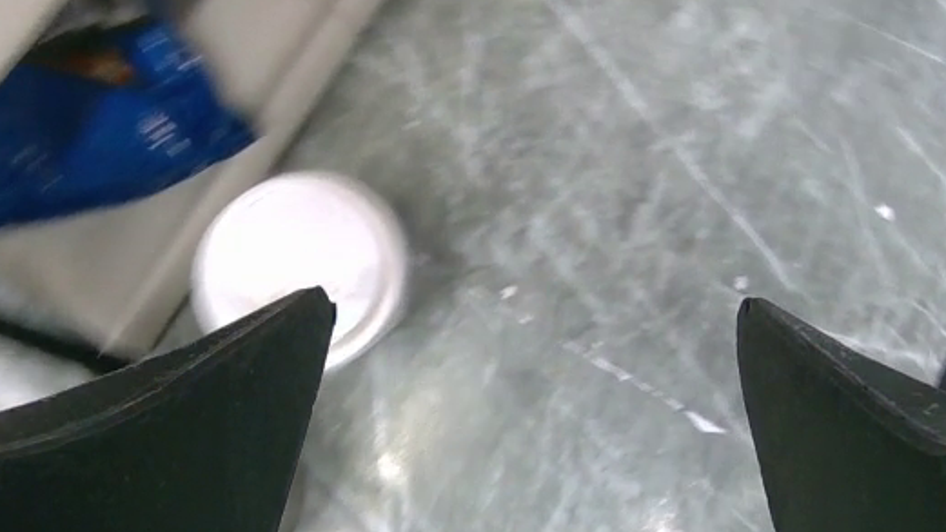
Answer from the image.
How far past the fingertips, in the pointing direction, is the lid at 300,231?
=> Approx. 4.5 inches
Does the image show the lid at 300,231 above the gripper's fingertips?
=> Yes
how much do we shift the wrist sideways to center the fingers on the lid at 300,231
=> Left by 4.3 inches
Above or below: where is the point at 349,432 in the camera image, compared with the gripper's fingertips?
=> Below
